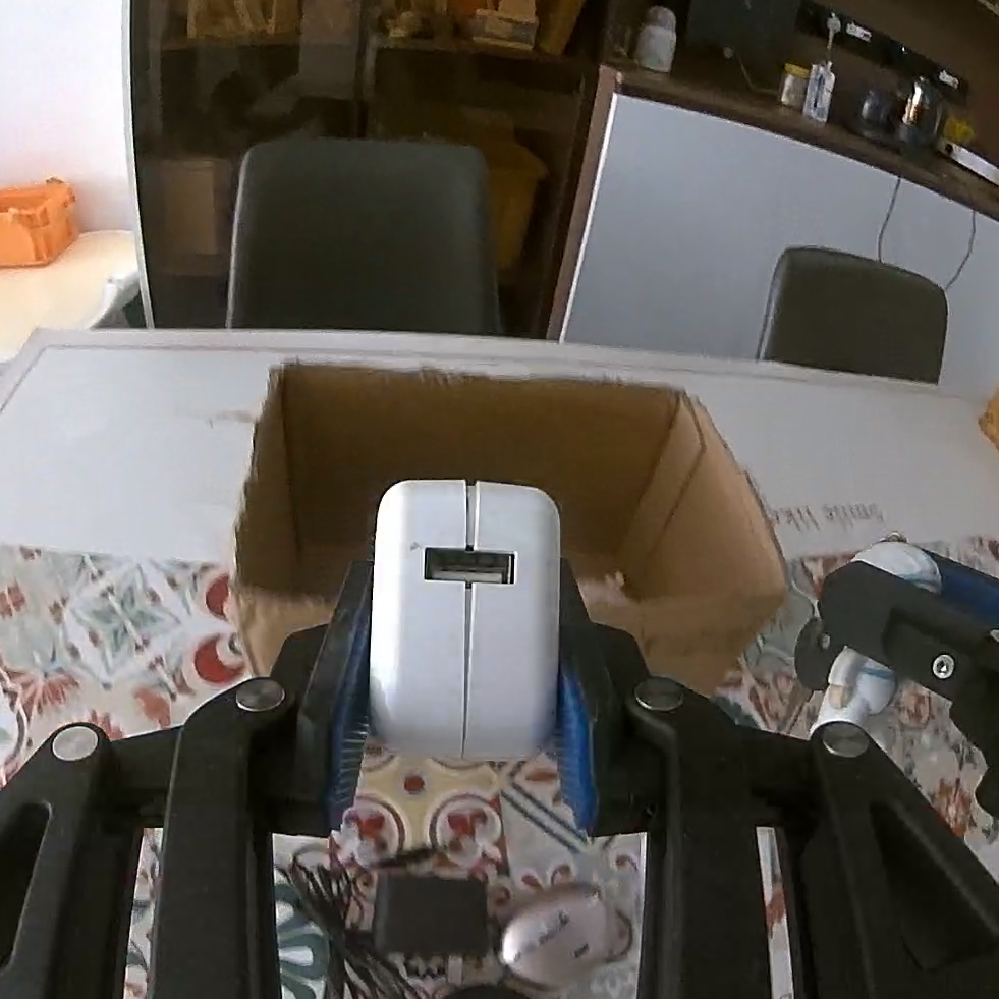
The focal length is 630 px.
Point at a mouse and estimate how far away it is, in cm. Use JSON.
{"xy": [552, 941], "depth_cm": 21.0}
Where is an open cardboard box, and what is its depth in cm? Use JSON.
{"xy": [482, 430], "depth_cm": 34.5}
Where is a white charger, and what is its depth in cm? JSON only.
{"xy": [465, 625], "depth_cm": 9.1}
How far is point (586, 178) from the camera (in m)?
1.028
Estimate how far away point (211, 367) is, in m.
0.563
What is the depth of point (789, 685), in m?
0.359
